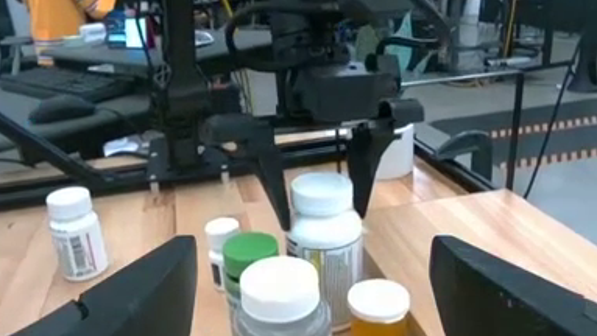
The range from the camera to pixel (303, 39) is 39.1 cm.
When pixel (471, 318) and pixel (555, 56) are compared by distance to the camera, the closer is pixel (471, 318).
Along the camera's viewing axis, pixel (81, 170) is 73.2 cm out.
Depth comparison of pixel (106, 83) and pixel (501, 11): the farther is pixel (501, 11).
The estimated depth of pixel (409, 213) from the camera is 53.9 cm.
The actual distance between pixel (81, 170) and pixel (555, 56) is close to 388.2 cm.
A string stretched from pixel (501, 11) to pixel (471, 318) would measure 447.3 cm.
